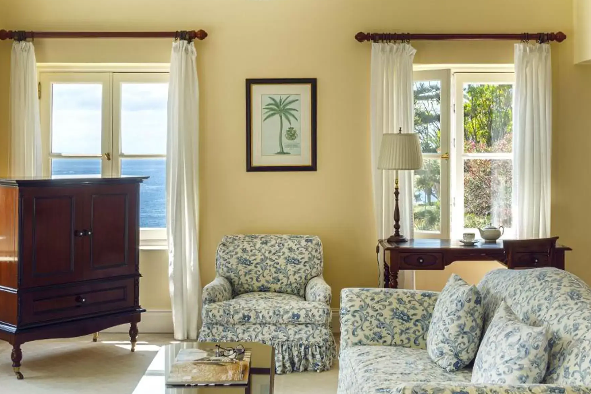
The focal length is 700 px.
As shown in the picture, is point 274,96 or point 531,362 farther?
point 274,96

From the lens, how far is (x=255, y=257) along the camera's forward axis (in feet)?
16.8

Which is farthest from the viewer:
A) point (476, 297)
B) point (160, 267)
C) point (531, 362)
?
point (160, 267)

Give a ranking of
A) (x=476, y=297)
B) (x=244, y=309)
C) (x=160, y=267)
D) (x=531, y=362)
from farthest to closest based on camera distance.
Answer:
(x=160, y=267)
(x=244, y=309)
(x=476, y=297)
(x=531, y=362)

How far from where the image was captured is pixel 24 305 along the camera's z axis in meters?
4.54

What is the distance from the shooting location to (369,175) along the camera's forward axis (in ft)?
17.8

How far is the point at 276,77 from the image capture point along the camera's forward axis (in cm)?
541

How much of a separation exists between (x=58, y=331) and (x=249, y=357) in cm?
190

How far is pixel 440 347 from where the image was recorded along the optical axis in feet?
10.4

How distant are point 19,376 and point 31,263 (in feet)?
2.30

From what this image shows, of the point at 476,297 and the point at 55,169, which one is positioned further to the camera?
the point at 55,169

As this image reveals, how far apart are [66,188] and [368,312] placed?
7.42 ft

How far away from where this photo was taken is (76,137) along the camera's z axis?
5653mm

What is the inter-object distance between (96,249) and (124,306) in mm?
462

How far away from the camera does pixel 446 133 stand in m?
5.47

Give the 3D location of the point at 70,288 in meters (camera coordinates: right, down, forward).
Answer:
(-1.48, 0.59, 4.73)

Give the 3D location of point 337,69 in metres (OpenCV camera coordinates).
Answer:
(0.33, -1.00, 5.39)

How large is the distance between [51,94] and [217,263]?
1971 mm

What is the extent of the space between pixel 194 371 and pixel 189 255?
2302 millimetres

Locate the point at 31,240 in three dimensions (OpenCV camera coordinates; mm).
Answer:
(-1671, 272, 4545)

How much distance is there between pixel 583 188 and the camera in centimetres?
540

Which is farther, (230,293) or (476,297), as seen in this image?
(230,293)

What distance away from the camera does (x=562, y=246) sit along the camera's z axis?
17.4 feet
